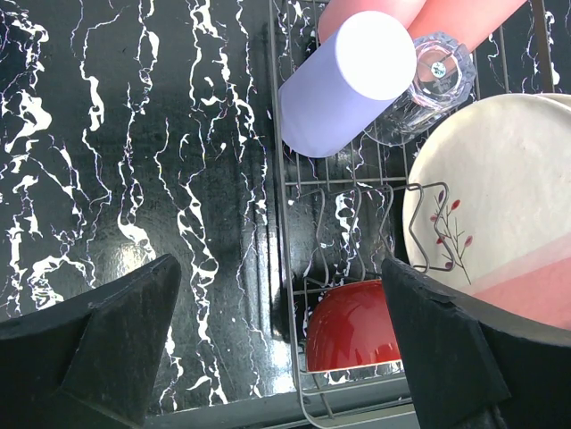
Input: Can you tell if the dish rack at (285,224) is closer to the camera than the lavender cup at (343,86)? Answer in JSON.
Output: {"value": false}
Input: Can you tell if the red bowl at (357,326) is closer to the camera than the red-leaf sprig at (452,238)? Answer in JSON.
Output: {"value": true}
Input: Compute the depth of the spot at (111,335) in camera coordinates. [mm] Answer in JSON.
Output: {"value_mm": 89}
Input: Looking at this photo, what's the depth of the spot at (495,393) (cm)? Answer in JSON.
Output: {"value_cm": 7.1}
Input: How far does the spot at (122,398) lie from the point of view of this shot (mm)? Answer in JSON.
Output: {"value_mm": 95}
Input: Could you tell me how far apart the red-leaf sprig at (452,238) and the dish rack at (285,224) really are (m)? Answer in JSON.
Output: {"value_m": 0.164}
